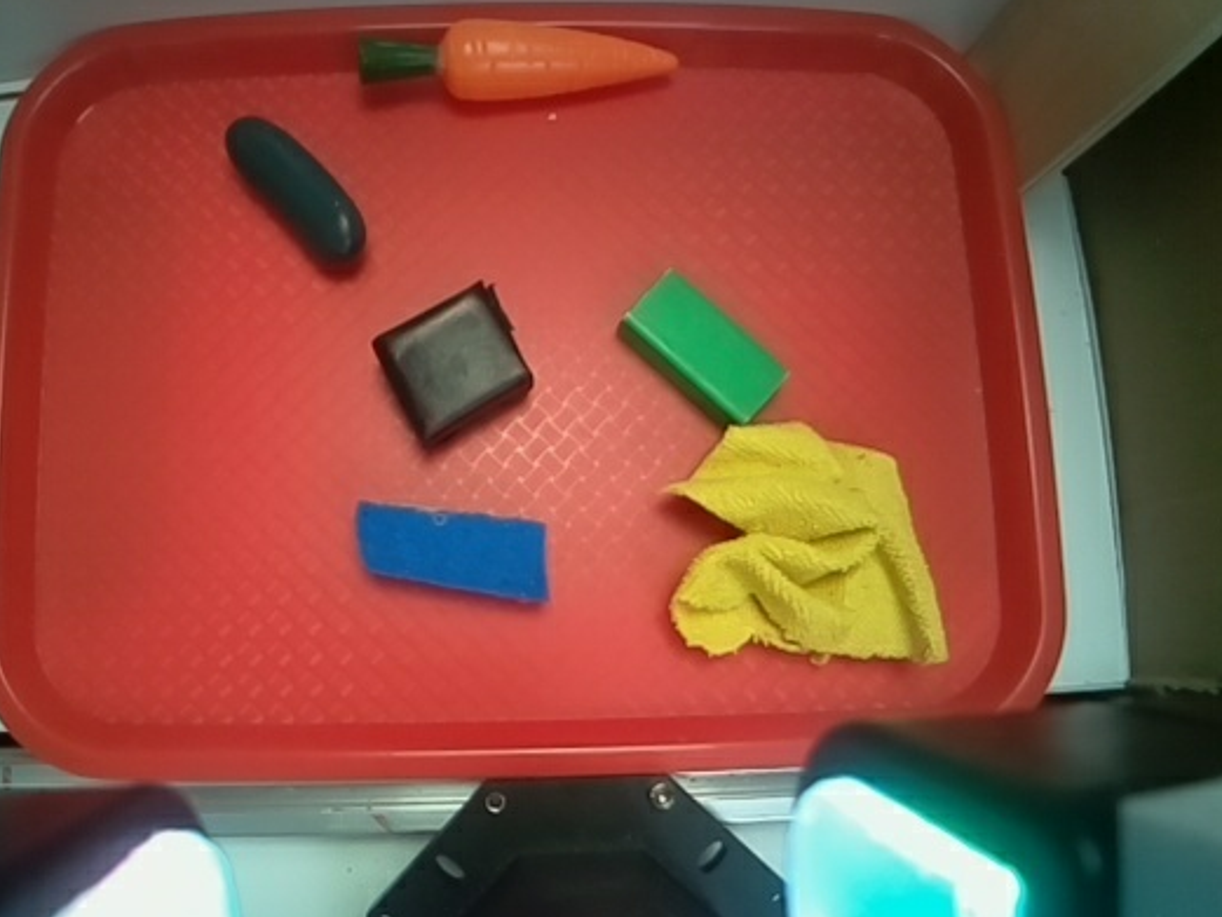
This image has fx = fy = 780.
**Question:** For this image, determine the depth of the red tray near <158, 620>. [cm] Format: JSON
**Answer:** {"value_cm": 28.6}

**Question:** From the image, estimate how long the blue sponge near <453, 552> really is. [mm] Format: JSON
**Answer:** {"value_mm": 67}

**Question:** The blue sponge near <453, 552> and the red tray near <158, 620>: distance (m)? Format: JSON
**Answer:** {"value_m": 0.115}

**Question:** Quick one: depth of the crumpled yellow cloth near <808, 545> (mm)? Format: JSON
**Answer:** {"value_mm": 279}

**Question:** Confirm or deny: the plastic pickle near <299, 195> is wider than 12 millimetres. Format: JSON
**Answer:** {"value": true}

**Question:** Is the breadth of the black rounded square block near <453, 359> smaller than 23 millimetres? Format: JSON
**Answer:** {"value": false}

